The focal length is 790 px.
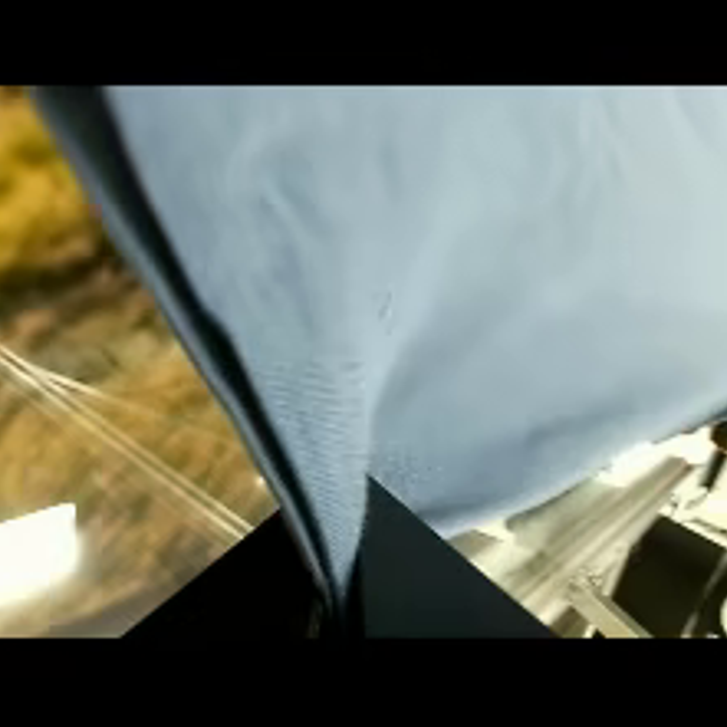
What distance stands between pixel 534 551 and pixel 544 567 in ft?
0.128

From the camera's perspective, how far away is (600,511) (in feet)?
2.215

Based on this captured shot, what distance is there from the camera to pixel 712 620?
27.80 inches

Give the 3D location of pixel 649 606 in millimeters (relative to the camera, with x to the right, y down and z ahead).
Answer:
(261, 222, 724)

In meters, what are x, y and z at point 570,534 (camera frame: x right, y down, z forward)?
(0.161, 0.133, 0.617)

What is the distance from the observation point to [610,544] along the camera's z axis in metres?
0.679

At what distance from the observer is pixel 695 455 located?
3.065 ft

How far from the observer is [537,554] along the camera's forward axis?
0.563 m

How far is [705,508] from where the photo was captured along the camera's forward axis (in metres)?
1.150

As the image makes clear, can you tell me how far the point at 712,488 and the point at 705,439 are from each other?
0.890 feet

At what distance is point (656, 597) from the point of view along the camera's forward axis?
2.361ft

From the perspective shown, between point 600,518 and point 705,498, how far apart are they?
0.553 meters

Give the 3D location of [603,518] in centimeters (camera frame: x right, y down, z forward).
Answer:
(20.7, 13.3, 68.4)

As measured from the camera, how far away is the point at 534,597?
58.2 cm

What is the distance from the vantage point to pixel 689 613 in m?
0.702
